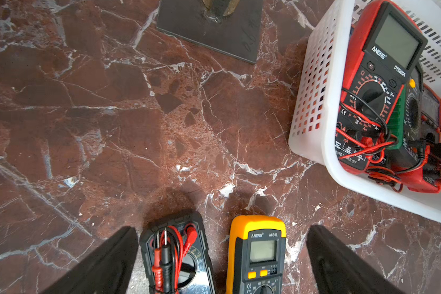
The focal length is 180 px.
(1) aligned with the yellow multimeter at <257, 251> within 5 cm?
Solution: no
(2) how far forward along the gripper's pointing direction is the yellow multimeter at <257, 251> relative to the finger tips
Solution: roughly 6.5 cm
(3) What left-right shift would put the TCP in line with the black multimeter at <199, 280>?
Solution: left: 2.4 cm
